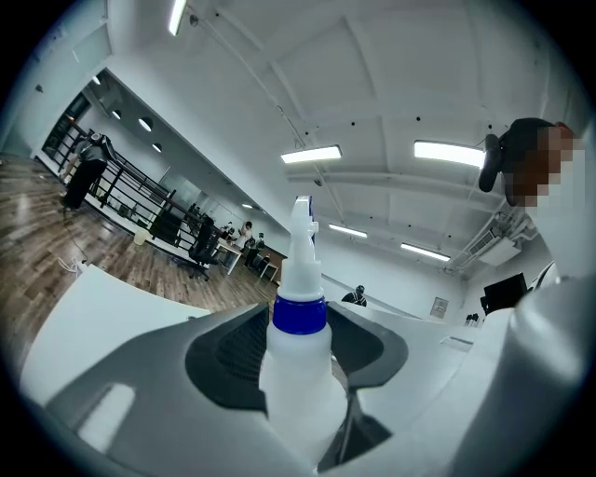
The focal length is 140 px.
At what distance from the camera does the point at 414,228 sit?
2.966 metres

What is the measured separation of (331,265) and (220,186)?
5526 mm

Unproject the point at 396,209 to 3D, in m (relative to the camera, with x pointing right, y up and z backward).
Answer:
(2.325, 0.634, -2.876)

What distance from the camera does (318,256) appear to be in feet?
17.092

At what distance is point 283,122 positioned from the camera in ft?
8.000

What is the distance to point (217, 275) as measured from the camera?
120.11 inches

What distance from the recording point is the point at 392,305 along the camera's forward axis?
338.0 cm

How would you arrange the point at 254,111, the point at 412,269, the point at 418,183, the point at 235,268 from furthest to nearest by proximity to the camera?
the point at 235,268, the point at 412,269, the point at 254,111, the point at 418,183

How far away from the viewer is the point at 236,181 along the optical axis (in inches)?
120.08

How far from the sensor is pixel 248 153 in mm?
3010

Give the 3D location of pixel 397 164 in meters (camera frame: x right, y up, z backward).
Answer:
(1.760, 1.264, -2.013)

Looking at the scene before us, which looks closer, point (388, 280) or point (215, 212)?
point (388, 280)

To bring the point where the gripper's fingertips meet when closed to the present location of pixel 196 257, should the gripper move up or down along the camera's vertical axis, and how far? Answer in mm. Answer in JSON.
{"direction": "down", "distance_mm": 334}

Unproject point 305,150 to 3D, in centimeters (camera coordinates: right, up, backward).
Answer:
(13.7, 133.8, -199.4)

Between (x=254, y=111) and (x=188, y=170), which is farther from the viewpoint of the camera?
(x=188, y=170)

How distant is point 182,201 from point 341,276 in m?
7.287

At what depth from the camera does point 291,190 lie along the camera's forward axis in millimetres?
4343

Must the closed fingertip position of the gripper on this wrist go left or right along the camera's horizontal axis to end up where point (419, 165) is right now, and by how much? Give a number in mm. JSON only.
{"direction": "right", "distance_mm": 2016}

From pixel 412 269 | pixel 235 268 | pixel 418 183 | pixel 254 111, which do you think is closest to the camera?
pixel 418 183

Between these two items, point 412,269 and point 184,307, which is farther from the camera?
point 412,269

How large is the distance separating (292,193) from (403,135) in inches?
131.83

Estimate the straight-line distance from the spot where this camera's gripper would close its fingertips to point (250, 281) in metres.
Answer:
4.534

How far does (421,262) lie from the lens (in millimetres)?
3363

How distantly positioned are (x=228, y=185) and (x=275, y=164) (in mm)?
2850

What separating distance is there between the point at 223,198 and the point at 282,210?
2.986m

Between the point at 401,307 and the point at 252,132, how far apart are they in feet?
19.927

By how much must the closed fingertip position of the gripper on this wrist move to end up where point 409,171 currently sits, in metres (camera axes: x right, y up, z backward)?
(1.970, 1.189, -1.858)
